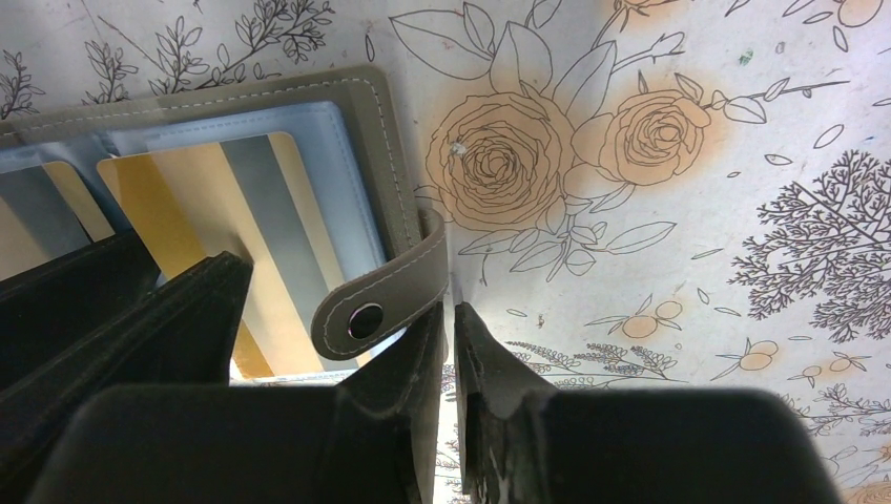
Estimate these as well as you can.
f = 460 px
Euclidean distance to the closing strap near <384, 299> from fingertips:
4.3 cm
